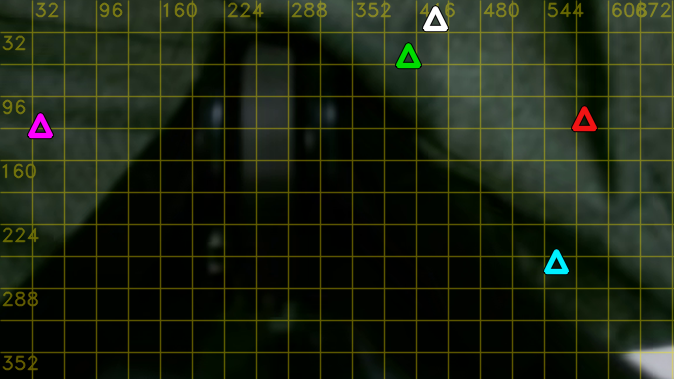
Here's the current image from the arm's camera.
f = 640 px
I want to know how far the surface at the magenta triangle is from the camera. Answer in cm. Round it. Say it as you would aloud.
eleven centimetres
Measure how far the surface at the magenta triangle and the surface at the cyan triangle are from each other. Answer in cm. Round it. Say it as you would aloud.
ten centimetres
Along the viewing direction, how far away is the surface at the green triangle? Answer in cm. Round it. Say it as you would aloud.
ten centimetres
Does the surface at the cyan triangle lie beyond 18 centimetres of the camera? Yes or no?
no
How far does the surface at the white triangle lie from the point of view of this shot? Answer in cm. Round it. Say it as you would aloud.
ten centimetres
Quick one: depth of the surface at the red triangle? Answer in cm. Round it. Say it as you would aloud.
eleven centimetres
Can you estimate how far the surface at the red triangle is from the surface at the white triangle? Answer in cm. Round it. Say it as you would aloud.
three centimetres
